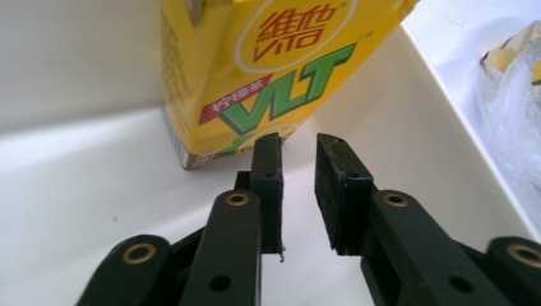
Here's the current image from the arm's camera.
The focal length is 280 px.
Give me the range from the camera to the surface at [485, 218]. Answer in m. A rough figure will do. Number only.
0.11
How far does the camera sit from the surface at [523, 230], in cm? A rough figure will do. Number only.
10
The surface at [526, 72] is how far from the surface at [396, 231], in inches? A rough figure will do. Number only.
10
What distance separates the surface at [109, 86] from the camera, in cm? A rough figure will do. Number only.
13
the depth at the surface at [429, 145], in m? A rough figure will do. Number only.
0.12
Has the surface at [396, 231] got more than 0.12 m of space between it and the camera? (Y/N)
N
